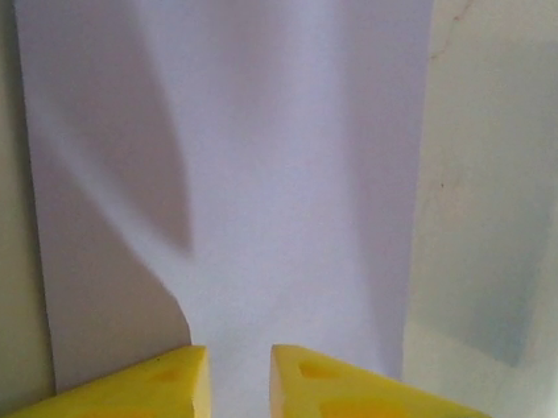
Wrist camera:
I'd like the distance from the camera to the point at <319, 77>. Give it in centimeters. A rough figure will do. 10 cm.
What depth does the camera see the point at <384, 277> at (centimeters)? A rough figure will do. 14 cm.
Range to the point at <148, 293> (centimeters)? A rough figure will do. 8 cm.
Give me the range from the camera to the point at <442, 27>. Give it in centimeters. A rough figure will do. 13 cm.
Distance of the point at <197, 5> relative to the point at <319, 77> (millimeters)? 32 mm.
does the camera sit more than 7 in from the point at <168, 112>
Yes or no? No.
